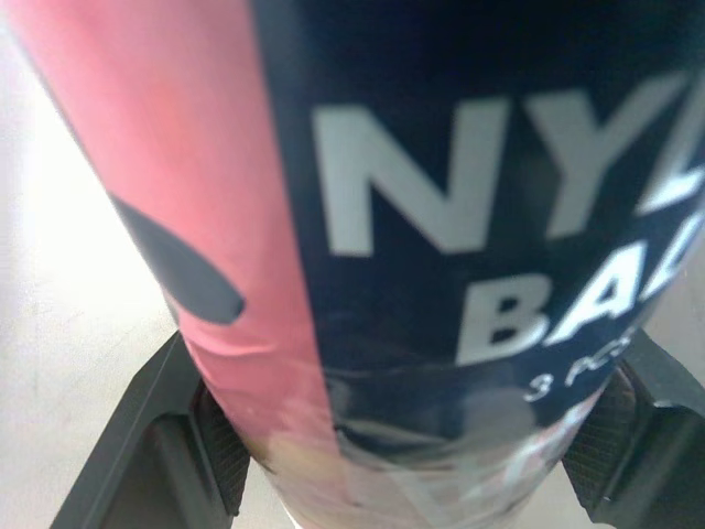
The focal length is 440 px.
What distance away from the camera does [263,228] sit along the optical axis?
4.6 centimetres

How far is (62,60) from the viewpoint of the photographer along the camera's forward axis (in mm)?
42

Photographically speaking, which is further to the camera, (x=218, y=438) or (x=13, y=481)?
(x=13, y=481)

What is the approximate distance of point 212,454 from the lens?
0.06m

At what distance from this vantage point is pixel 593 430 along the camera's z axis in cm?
6.4

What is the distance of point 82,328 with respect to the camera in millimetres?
109

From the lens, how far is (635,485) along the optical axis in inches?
2.39

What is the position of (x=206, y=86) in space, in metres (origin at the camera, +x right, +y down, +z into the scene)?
(-0.013, -0.016, 0.038)

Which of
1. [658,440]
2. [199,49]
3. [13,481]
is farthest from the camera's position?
[13,481]

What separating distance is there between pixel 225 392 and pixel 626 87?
2.30 inches

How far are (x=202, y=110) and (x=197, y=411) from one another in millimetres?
41

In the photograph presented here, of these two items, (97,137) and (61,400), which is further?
(61,400)

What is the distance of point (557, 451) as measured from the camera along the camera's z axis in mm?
65

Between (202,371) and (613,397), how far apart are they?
0.194 feet

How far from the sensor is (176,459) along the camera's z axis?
0.197 ft

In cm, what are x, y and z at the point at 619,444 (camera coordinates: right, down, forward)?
(3.8, 2.6, 6.0)

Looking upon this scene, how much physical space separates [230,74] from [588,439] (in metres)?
0.07

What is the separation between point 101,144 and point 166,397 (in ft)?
0.11

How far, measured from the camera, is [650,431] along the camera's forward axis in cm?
5.7

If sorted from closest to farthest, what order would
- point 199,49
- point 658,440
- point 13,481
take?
1. point 199,49
2. point 658,440
3. point 13,481

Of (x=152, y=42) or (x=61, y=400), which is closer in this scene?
(x=152, y=42)

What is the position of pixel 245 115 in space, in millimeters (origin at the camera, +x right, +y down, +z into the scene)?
(-10, -13, 39)
